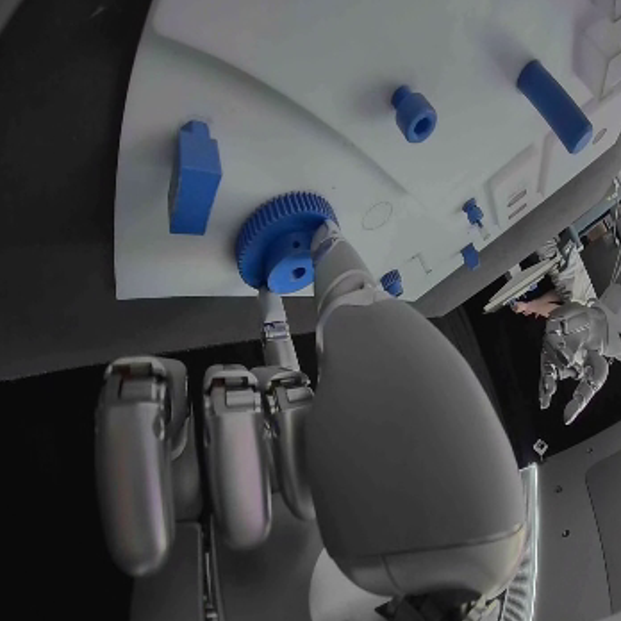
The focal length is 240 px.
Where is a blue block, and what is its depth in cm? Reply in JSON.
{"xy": [197, 172], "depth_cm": 5.3}
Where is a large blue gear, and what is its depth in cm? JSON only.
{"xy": [272, 248], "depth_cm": 11.1}
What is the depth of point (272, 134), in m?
0.078
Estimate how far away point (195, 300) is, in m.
0.149
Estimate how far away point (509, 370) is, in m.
2.337
